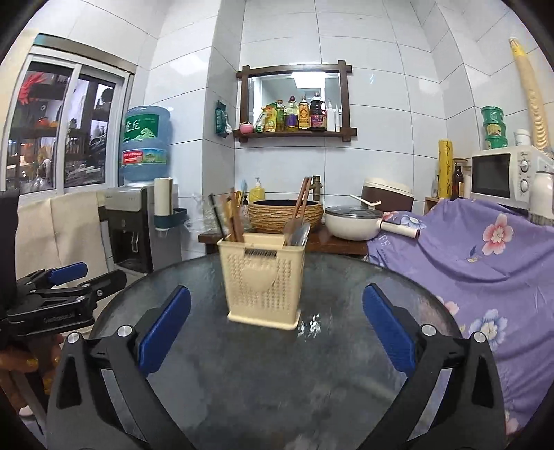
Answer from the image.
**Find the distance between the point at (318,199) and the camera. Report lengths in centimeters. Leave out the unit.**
123.3

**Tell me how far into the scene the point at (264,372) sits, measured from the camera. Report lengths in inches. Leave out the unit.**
9.8

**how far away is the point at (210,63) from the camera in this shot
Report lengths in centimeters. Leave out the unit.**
89.5

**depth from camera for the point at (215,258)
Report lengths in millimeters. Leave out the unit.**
702

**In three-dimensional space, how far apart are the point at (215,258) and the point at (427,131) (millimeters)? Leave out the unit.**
1446

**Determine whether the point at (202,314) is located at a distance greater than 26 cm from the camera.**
Yes

